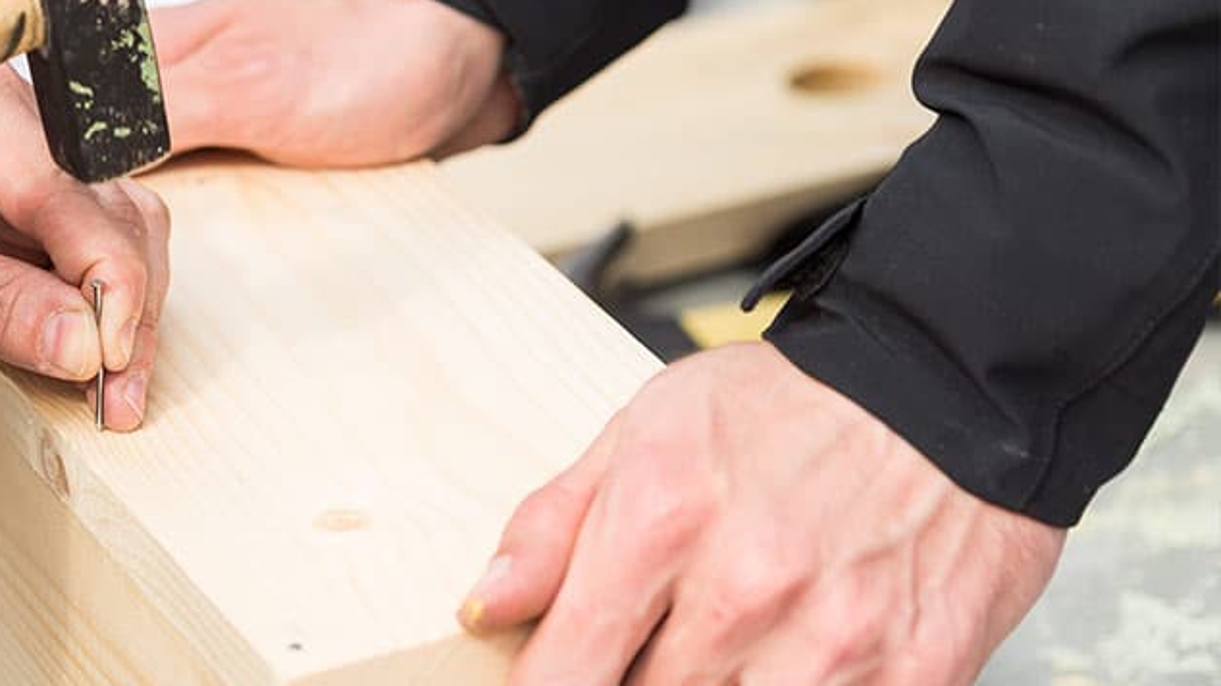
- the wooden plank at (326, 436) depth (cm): 92.2
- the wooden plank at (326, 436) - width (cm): 13.1
